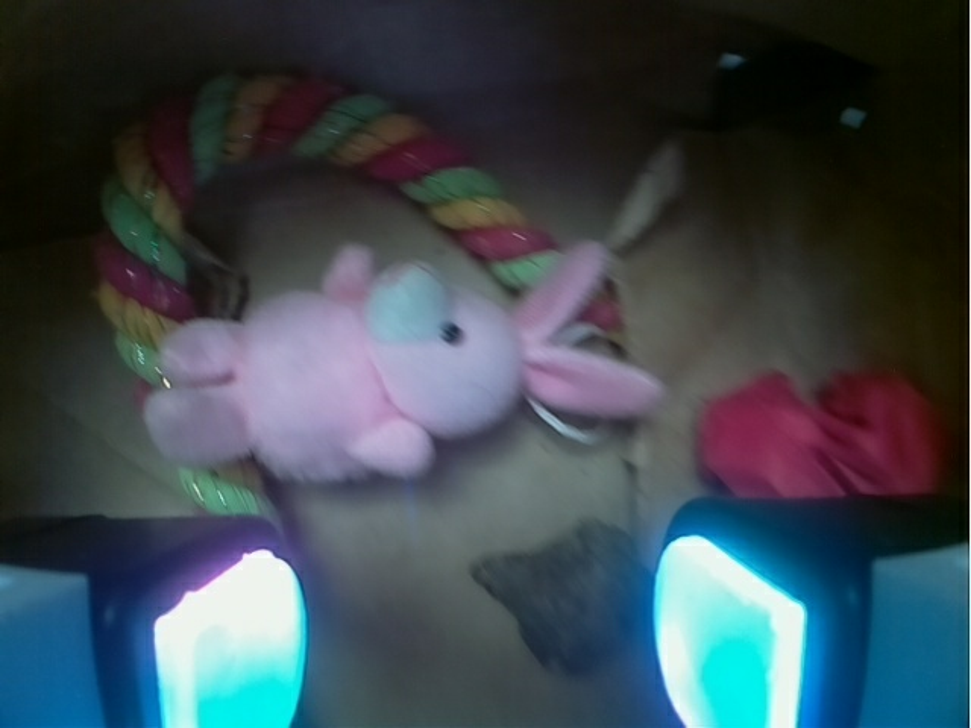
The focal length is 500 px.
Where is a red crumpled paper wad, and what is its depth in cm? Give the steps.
Location: (820, 431)
Opposite edges: (698, 437), (938, 433)
Span in the image = √((938 − 698)² + (437 − 433)²) = 240 px
True span ≈ 5.0 cm
Distance from the camera = focal length × true span / span in the image = 500 × 5.0 / 240 = 10.4 cm
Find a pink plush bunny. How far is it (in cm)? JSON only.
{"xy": [372, 373], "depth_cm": 10.6}
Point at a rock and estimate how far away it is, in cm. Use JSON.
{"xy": [571, 595], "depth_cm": 12.0}
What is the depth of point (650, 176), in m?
0.118
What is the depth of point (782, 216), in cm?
13.5
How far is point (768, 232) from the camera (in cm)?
13.7
